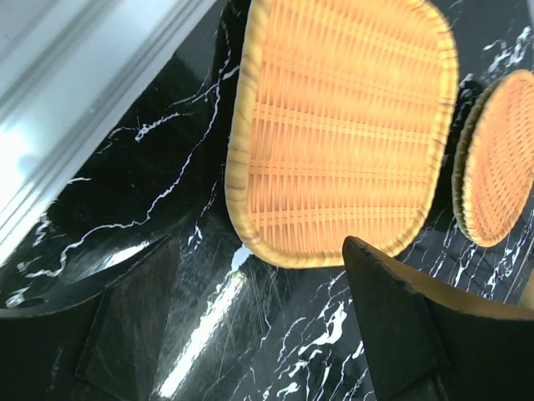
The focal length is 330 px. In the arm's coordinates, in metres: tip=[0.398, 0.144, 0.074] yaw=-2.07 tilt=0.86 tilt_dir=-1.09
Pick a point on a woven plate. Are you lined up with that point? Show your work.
Woven plate: at (347, 85)
Going straight down, the gripper lands at: (209, 218)
Offset right in the picture ≈ 0.098 m
Offset up in the picture ≈ 0.087 m
Picture right, in the arm's axes = (cos(yaw), sin(yaw)) = (cos(-2.07), sin(-2.07)) = (-0.479, -0.878)
Picture up, in the arm's axes = (-sin(yaw), cos(yaw)) = (0.878, -0.479)
Move = offset right × picture right + offset up × picture up = 0.098 × (-0.479, -0.878) + 0.087 × (0.878, -0.479) = (0.029, -0.128) m
New position = tip + move = (0.398, 0.144) + (0.029, -0.128) = (0.427, 0.016) m
Distance to move = √(0.029² + (-0.128)²) = 0.131 m
Lined up (within 0.02 m)? 0.131 ≥ 0.02, so no
